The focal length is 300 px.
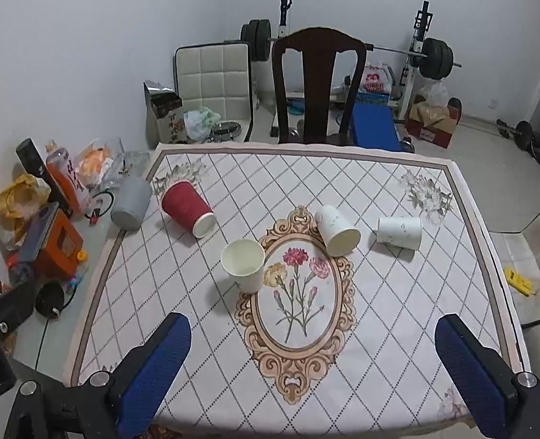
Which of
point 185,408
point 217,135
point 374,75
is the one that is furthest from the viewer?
point 374,75

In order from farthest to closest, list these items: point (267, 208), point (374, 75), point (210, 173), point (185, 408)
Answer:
point (374, 75)
point (210, 173)
point (267, 208)
point (185, 408)

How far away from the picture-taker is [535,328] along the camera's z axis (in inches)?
39.40

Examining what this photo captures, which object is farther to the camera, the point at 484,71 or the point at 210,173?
the point at 484,71

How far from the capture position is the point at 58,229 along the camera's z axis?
540 millimetres

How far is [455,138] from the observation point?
215.6 centimetres

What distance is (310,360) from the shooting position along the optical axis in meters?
0.44

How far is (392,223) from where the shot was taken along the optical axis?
1.813ft

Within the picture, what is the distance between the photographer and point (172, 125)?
47.61 inches

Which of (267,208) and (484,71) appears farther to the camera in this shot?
(484,71)

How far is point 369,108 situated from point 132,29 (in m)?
1.57

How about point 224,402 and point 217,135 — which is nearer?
point 224,402

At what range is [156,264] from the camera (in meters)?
0.59

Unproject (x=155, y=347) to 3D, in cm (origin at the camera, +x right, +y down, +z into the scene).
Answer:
(-4.2, 4.4, 9.2)

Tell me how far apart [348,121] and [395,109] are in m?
1.11

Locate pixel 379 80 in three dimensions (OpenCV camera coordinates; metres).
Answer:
(0.769, -1.030, 1.886)

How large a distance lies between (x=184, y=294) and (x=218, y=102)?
1.20 m

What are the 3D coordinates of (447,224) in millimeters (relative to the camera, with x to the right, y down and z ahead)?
(421, 8, 615)

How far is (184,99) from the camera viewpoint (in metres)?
1.47

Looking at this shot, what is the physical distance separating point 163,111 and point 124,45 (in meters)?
0.35

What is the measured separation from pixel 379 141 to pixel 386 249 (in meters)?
1.31

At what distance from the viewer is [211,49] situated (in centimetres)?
129.5

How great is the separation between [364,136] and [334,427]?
1.65 meters
